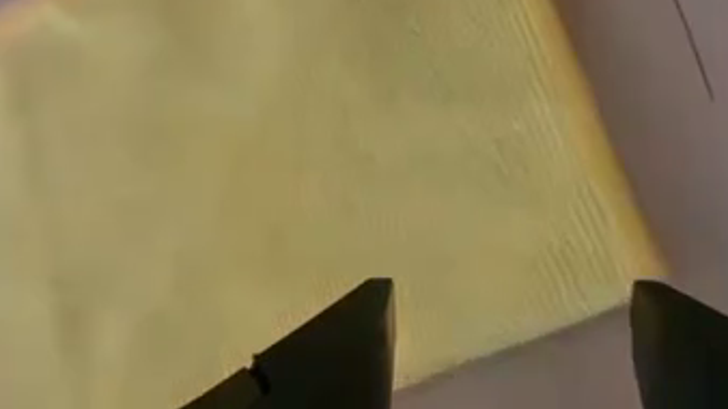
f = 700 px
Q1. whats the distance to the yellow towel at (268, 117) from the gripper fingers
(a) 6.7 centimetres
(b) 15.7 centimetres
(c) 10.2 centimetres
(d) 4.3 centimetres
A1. c

